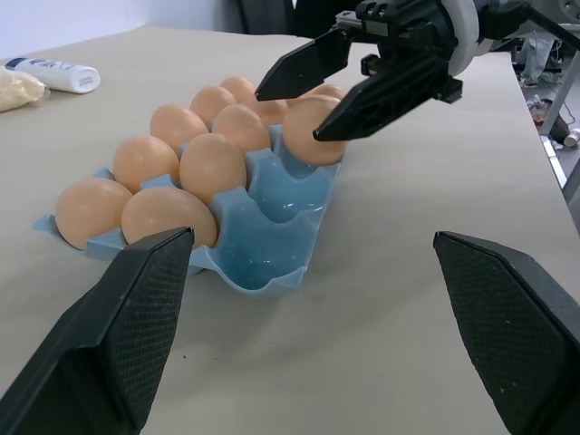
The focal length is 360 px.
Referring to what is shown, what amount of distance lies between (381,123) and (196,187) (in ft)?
0.31

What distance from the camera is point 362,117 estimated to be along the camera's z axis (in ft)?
0.55

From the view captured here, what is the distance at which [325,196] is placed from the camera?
0.564 ft

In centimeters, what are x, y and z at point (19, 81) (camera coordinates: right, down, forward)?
(-26.9, -13.8, 35.1)

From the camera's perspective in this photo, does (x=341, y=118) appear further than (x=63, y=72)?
No

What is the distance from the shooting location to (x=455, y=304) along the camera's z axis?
0.303 ft

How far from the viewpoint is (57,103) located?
0.38 metres

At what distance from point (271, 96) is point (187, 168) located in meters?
0.08

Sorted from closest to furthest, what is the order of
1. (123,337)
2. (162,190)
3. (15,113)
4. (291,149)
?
(123,337), (162,190), (291,149), (15,113)

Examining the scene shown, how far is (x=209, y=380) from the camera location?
0.409 ft

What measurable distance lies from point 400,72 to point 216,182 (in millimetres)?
100

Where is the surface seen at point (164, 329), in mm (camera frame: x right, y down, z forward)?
(-28, 25, 80)

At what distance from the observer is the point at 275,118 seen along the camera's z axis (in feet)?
0.73

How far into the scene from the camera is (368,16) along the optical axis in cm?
19.5

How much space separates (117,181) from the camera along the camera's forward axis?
18.1 centimetres

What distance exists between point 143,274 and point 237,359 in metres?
0.08

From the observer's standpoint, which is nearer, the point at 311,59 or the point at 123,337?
the point at 123,337

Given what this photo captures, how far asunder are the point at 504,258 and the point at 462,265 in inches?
0.56

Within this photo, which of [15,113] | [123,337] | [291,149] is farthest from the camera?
[15,113]

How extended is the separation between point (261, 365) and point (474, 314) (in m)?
0.08

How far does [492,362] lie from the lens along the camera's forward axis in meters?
0.07

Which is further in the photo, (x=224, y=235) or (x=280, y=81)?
(x=280, y=81)

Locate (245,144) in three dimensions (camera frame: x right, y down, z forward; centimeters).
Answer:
(-2.4, -4.1, 19.6)
